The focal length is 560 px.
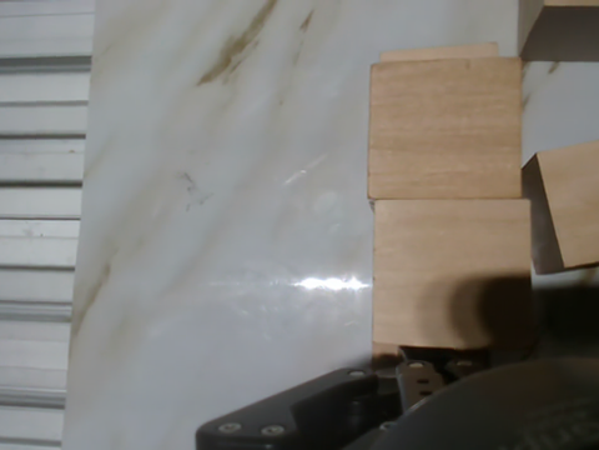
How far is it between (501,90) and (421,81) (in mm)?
26

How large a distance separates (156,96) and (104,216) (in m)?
0.071

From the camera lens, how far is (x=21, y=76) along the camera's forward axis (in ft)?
1.083

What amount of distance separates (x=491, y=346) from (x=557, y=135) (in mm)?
144

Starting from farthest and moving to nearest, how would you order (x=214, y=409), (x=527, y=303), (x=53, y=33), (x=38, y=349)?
(x=53, y=33), (x=38, y=349), (x=214, y=409), (x=527, y=303)

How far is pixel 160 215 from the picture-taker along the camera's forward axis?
304 millimetres

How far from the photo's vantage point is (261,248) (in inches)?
11.52

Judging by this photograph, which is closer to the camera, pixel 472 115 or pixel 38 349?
pixel 472 115

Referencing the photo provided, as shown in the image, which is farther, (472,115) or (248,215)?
(248,215)

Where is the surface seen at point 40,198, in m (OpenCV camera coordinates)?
(-0.143, -0.015, 0.319)

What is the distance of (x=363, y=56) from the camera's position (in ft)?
0.973

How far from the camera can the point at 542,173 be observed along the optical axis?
22.6 centimetres

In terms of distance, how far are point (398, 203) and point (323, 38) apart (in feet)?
0.487

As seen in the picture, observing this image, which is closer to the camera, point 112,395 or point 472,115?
point 472,115

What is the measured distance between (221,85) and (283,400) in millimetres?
219

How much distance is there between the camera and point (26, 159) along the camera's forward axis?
1.062 ft

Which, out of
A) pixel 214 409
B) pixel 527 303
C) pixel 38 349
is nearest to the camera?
pixel 527 303

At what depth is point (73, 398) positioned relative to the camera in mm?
300

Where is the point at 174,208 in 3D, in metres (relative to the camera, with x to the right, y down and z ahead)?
(-0.067, -0.009, 0.304)

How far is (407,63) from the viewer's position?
0.624 feet

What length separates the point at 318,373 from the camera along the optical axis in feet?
0.918

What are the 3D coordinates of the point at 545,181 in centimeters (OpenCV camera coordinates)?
(10.0, -1.7, 22.5)
